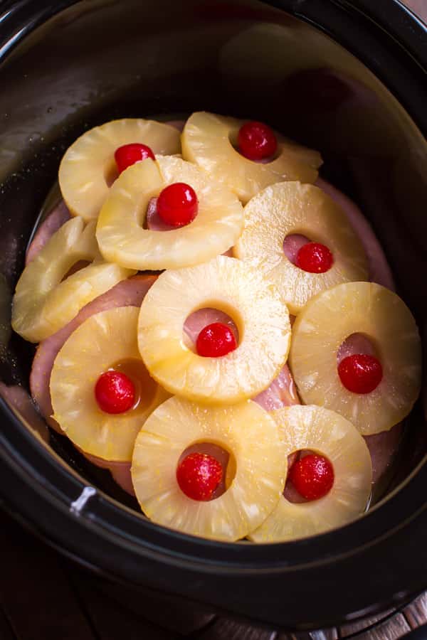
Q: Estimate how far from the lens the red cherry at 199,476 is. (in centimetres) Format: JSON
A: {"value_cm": 56.6}
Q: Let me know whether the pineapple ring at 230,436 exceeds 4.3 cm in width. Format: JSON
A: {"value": true}
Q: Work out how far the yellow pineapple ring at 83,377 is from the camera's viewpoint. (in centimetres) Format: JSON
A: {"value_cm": 60.5}
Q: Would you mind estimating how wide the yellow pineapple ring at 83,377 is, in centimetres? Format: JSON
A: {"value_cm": 7.9}
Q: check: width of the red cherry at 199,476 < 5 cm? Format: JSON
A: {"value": true}
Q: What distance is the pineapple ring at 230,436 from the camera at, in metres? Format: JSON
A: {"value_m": 0.584}
